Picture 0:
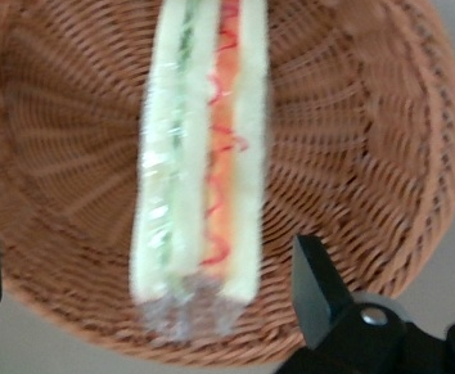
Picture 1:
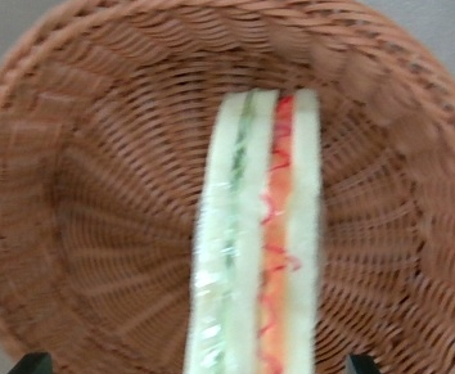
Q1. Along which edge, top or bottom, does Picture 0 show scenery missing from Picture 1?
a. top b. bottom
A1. b

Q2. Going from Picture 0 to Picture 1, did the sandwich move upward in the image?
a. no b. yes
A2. a

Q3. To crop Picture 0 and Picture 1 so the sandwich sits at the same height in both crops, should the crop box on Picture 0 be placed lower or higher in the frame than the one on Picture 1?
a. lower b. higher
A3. b

